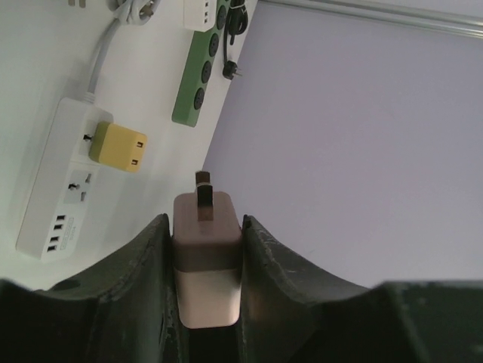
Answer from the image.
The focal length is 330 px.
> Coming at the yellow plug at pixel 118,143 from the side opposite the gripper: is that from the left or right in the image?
left
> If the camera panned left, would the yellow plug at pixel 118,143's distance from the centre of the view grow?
no
